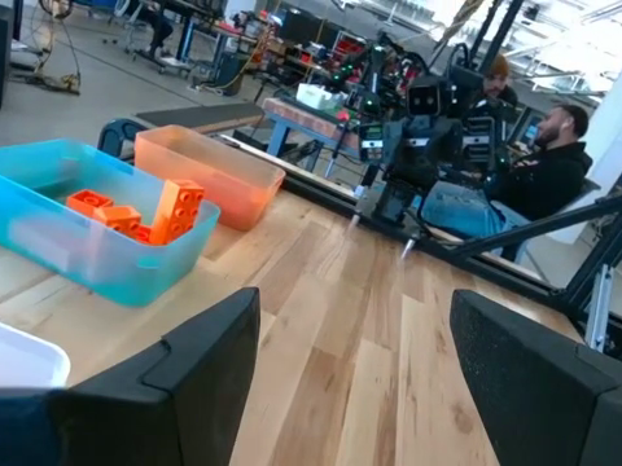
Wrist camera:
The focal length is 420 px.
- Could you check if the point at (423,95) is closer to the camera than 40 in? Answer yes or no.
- Yes
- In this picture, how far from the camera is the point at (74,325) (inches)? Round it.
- 12 in.
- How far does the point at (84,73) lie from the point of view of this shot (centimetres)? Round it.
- 459 cm.
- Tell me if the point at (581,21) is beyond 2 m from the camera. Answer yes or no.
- Yes
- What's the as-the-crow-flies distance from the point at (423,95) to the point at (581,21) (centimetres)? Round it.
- Around 430 cm.
